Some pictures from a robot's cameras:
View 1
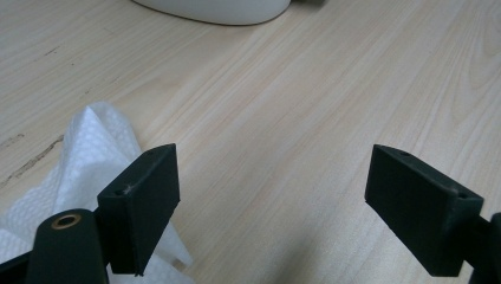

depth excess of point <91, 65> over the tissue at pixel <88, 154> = 0.089 m
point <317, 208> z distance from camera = 0.146 m
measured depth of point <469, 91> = 0.188 m
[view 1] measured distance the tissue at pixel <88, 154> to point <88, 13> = 0.185 m
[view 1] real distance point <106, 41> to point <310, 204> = 0.202 m
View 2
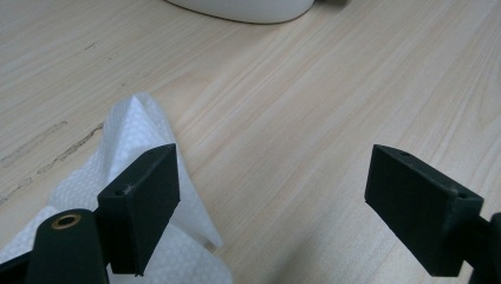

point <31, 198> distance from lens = 0.153 m
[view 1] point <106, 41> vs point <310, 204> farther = point <106, 41>
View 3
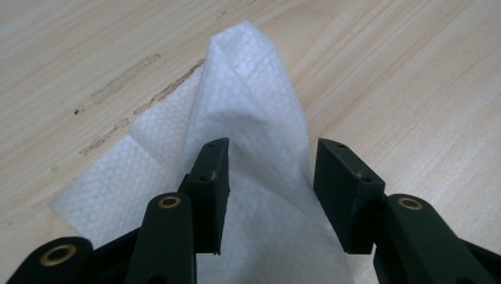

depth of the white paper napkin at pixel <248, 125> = 0.107 m
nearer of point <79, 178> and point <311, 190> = point <311, 190>
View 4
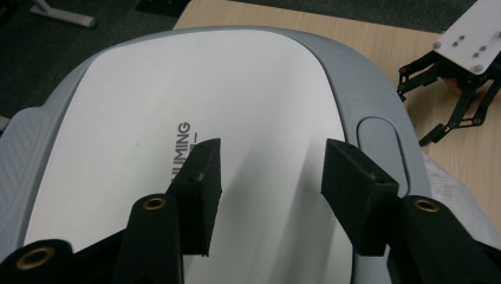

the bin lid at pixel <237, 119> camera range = 0.134 m
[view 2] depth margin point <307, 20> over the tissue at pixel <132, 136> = 0.114 m
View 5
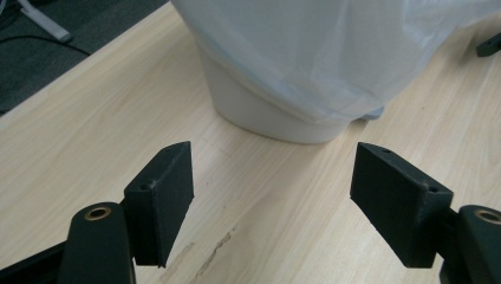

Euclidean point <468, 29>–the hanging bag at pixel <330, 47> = 0.399 m
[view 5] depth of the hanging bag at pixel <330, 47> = 0.160 m
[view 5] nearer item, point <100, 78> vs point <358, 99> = point <358, 99>
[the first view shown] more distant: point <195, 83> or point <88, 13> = point <88, 13>
